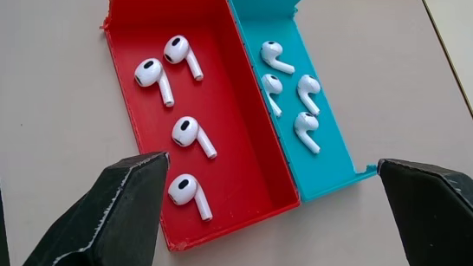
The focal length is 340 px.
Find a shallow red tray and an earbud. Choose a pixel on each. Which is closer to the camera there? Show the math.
Shallow red tray: at (248, 184), depth ~ 21.7 cm
Earbud: at (184, 188), depth ~ 19.2 cm
Depths: 19.2 < 21.7
Closer: earbud
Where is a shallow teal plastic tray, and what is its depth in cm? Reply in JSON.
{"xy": [262, 12], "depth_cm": 26.1}
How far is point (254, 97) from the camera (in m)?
0.215
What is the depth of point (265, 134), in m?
0.212
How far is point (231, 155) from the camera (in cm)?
22.0
